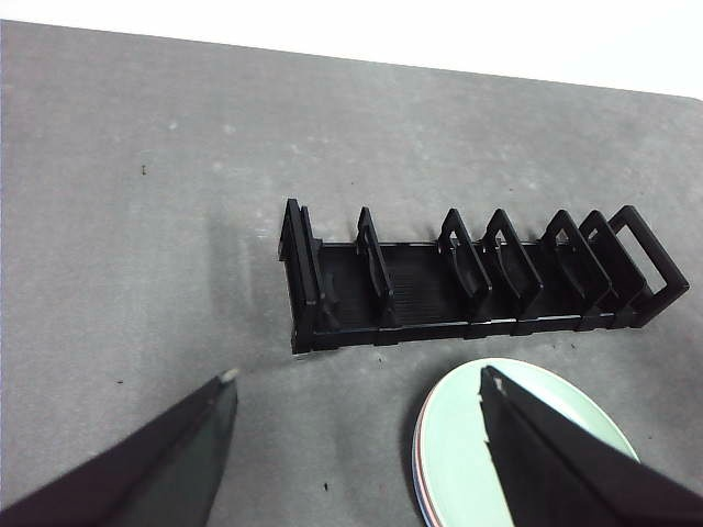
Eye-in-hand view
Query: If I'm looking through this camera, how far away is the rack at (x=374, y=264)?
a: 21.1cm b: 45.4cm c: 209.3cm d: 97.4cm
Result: b: 45.4cm
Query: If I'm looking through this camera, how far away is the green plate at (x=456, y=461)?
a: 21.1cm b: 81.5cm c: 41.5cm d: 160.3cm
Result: c: 41.5cm
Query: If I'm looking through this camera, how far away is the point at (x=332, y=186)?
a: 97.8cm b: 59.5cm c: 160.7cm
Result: b: 59.5cm
